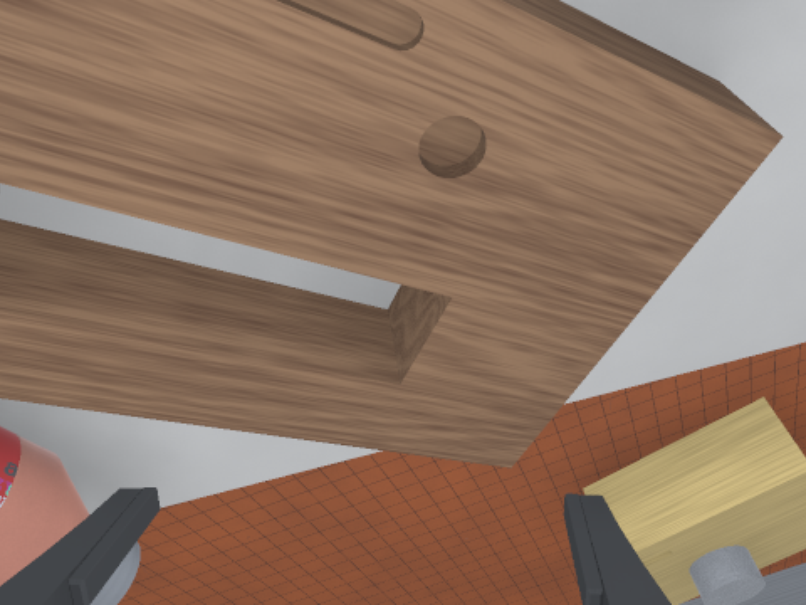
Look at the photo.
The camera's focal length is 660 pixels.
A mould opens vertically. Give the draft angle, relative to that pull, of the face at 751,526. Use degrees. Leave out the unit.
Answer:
90
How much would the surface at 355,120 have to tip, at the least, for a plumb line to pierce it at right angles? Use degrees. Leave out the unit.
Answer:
0
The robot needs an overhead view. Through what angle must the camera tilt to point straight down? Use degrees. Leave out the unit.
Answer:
42
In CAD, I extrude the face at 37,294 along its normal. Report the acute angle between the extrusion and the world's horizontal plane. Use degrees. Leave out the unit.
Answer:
0
